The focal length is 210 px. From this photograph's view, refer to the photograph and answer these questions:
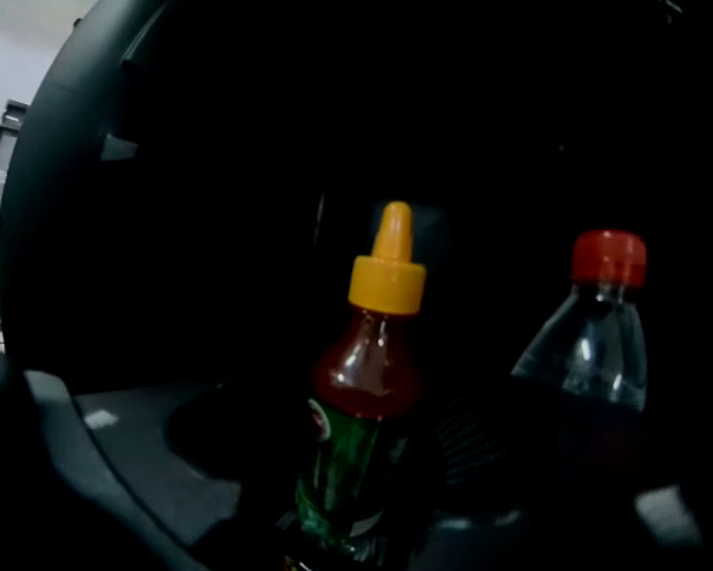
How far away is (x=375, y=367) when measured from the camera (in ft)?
0.31

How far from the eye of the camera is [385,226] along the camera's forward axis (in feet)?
0.32

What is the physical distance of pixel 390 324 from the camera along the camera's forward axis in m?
0.10

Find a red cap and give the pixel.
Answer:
(609, 259)

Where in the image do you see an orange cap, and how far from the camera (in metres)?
(388,286), 0.095 metres

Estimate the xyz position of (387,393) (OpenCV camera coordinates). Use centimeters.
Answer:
(1.1, 3.9, 7.5)

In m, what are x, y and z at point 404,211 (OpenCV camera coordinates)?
(0.021, -0.032, 0.091)

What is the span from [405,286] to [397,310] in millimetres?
12

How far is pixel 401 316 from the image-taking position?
9.6 centimetres

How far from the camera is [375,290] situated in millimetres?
96

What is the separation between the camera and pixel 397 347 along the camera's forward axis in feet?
0.32

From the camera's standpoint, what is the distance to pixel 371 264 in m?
0.10

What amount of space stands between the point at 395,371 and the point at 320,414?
0.129 feet

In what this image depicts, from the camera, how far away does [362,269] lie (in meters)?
0.10

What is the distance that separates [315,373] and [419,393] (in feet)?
0.16
